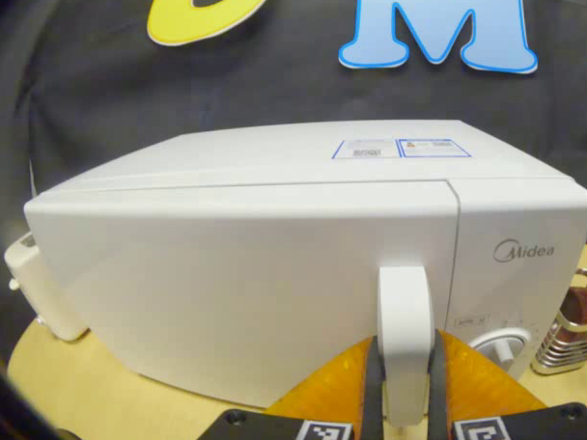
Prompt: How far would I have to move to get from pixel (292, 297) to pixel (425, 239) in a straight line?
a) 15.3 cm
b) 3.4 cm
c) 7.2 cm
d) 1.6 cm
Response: c)

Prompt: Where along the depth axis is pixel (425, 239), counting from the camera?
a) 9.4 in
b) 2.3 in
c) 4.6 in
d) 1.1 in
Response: c)

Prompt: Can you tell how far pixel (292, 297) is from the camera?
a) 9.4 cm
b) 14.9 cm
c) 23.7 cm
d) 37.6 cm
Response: b)

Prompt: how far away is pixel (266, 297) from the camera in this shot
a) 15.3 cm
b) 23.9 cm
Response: a)

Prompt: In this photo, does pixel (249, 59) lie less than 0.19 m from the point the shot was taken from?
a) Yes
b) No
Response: b)

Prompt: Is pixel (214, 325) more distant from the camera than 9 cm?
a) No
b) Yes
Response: b)

